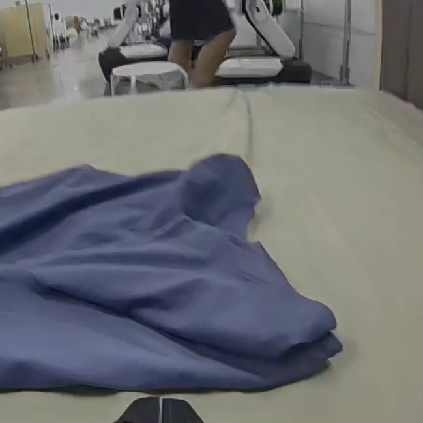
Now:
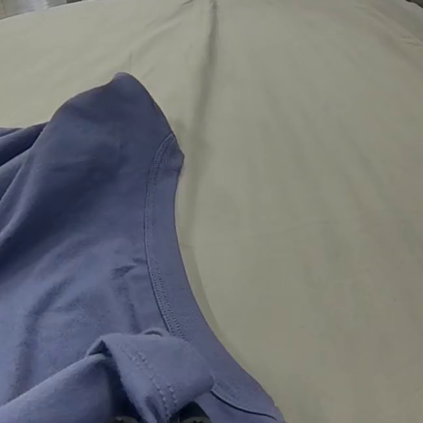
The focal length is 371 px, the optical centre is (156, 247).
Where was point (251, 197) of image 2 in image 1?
[280, 234]
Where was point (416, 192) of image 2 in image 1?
[385, 234]
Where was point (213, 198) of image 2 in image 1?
[258, 234]
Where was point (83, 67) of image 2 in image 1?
[155, 150]
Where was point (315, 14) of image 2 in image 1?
[327, 117]
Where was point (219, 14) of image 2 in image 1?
[253, 118]
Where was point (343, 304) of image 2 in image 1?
[336, 286]
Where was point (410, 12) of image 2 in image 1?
[404, 111]
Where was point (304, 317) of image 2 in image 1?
[314, 291]
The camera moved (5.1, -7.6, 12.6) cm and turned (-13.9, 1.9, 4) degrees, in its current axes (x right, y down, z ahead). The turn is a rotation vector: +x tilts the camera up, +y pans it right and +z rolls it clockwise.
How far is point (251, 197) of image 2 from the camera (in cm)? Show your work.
Same point in image 1: (280, 234)
Lens distortion: too large to triangulate
Depth ≈ 22.1 cm
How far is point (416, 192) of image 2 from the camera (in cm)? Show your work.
Same point in image 1: (385, 234)
Lens distortion: too large to triangulate
Depth ≈ 20.9 cm
